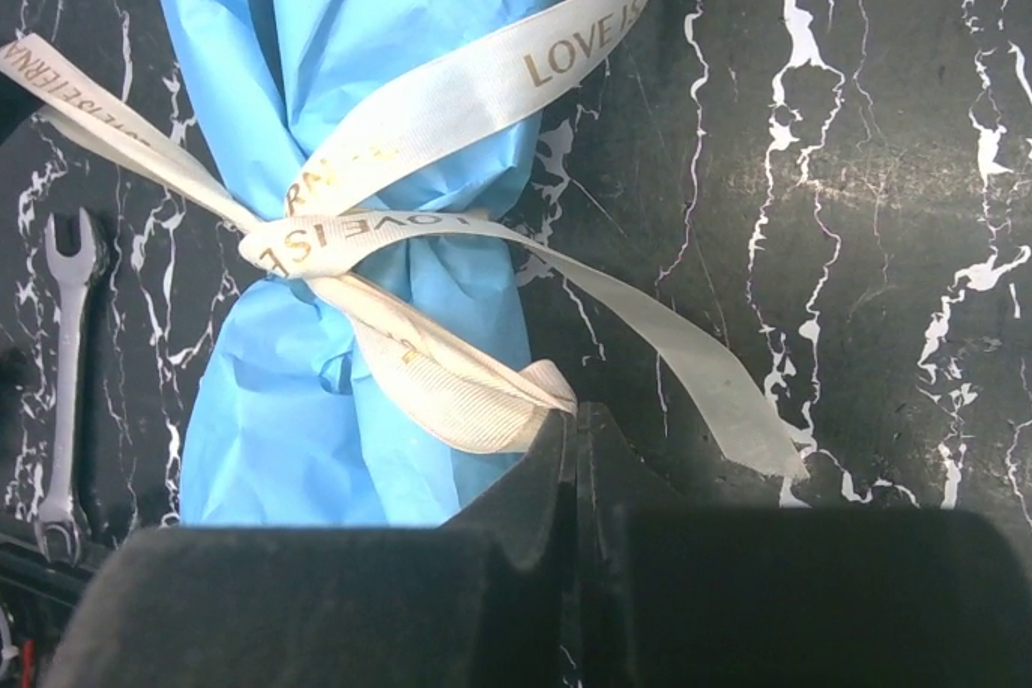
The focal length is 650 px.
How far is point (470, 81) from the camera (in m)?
0.18
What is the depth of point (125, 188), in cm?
36.4
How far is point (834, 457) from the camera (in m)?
0.23
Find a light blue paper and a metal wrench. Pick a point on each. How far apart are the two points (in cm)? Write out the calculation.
Light blue paper: at (308, 454), depth ≈ 20.3 cm
Metal wrench: at (72, 241), depth ≈ 38.3 cm
Gap in the image plane ≈ 23.9 cm
Depth gap = 38.3 − 20.3 = 18.0 cm
Distance = √(gap in the image plane² + depth gap²) = √(23.9² + 18.0²) = 29.9 cm
